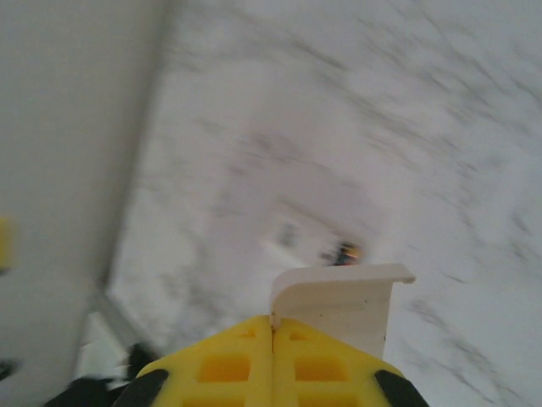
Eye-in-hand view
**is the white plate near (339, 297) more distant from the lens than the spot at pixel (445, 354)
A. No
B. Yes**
A.

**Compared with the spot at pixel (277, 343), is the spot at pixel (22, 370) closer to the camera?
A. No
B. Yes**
A.

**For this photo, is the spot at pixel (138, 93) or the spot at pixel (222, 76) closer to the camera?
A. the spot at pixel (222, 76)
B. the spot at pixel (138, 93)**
A.

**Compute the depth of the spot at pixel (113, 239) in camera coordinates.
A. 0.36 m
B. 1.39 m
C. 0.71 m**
C.

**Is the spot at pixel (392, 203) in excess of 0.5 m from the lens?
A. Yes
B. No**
B.

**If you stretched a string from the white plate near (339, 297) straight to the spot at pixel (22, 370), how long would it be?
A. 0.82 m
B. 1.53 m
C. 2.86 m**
A.

